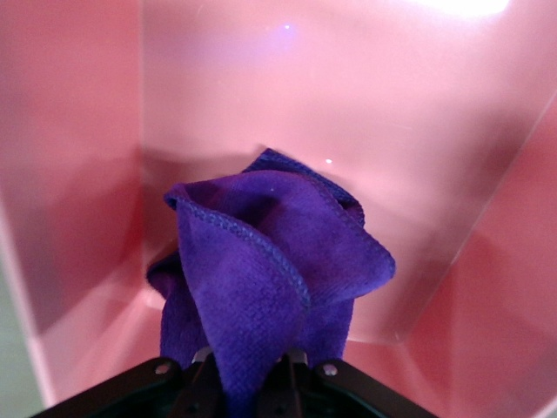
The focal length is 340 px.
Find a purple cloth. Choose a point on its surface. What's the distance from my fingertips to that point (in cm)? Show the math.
Where the fingertips would meet: pixel (258, 333), depth: about 16.4 cm
Purple cloth: pixel (265, 274), depth: about 12.0 cm
Ahead = object depth - fingertip depth = 12.0 - 16.4 = -4.4 cm
Right of the fingertips: about 0.6 cm
Down from the fingertips: about -3.7 cm
Straight-line distance = sqrt(ahead^2 + right^2 + down^2) = sqrt((-4.4)^2 + 0.6^2 + (-3.7)^2) = 5.8 cm
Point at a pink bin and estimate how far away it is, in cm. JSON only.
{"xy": [419, 102], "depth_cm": 18.4}
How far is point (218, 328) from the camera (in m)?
0.11
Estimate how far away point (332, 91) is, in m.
0.18
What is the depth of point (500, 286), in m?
0.20
